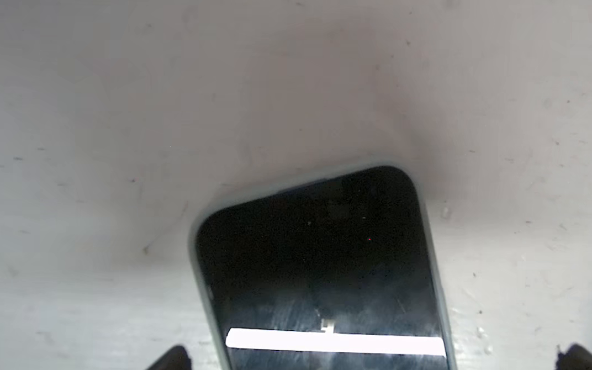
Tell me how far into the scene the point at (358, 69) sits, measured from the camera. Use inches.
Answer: It's roughly 4.7in from the lens.
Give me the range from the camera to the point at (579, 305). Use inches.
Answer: About 5.3in from the camera.
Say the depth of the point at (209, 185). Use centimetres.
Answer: The camera is 12.9cm from the point at (209, 185).
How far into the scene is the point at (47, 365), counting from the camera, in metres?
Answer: Its depth is about 0.140m.
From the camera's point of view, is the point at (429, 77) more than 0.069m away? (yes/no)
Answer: Yes.
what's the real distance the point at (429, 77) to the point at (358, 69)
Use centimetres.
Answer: Best guess: 2.5cm.
